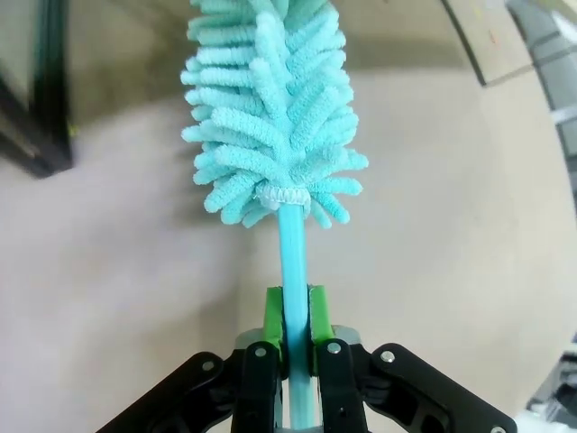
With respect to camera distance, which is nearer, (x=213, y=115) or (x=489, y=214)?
(x=213, y=115)

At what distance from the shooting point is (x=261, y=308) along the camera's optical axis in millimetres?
193

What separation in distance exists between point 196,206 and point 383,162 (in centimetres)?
13.8

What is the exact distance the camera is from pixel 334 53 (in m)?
0.128

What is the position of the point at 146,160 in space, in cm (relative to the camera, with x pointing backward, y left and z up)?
(-17.3, 8.1, 3.5)

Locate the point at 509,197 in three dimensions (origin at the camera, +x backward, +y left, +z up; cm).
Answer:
(-30.2, -24.2, 2.7)

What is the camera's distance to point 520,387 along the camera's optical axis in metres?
0.310

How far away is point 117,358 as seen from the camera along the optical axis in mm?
159

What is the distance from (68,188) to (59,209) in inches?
0.50

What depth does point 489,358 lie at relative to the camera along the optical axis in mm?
279

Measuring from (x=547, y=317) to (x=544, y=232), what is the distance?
120mm

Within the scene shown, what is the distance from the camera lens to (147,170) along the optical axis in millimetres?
173

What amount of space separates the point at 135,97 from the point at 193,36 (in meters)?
0.063

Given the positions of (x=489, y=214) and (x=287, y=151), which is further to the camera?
(x=489, y=214)

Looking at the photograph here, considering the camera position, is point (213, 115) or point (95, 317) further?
point (95, 317)

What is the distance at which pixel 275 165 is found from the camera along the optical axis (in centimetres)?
11.9

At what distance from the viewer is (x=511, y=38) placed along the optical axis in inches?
14.02
